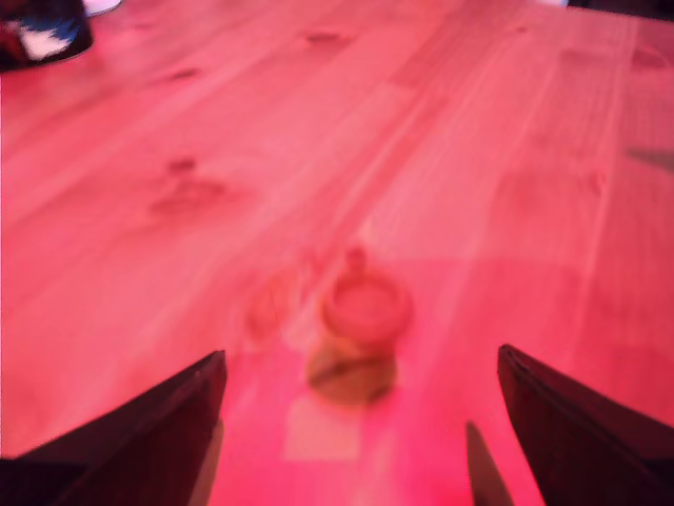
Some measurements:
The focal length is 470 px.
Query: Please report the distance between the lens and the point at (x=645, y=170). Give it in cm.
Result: About 24.3 cm from the camera.
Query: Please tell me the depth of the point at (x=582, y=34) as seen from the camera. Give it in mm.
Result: 369 mm from the camera.
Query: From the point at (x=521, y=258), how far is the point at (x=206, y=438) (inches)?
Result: Close to 5.6 in.
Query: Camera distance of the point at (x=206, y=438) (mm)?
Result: Looks like 116 mm.
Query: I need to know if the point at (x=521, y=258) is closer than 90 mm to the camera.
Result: No.
